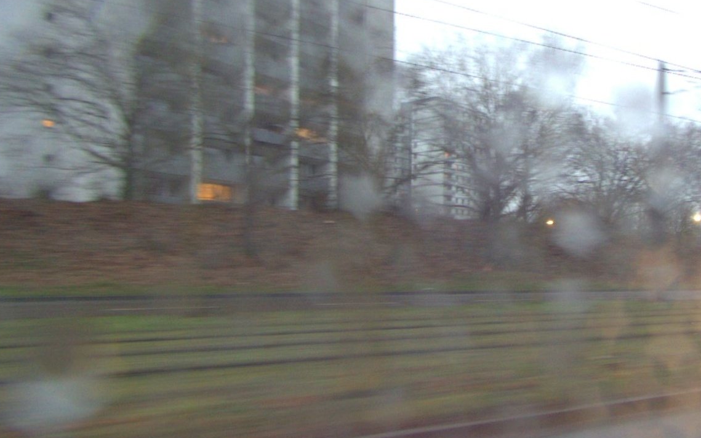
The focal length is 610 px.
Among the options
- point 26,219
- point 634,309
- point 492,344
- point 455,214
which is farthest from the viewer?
point 455,214

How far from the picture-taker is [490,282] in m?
27.2

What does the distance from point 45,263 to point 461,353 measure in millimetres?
18943

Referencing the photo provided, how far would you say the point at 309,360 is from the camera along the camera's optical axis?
25.2 ft

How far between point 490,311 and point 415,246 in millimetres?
15509

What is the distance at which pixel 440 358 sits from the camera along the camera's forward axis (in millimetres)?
7394

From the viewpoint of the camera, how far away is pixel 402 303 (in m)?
16.6

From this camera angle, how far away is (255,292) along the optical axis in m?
22.6

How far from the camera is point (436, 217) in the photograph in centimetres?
3366

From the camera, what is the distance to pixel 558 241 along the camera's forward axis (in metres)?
34.3

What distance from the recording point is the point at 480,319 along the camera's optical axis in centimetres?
1230

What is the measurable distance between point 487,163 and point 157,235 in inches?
618

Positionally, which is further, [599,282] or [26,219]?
[599,282]

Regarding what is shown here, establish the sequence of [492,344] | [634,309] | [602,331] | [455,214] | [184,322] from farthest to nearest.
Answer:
[455,214] → [634,309] → [184,322] → [602,331] → [492,344]

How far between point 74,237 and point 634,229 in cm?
3180

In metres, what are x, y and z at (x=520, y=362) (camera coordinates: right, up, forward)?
(2.08, -1.69, 7.13)

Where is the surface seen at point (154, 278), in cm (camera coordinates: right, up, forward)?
(-688, -209, 2311)

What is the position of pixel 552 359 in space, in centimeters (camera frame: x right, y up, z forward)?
(251, -167, 716)

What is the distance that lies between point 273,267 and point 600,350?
18.6 m

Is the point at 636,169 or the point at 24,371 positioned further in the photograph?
the point at 636,169

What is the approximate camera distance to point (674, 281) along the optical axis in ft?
101

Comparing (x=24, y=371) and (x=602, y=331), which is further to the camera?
(x=602, y=331)

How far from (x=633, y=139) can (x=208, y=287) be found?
3230 cm
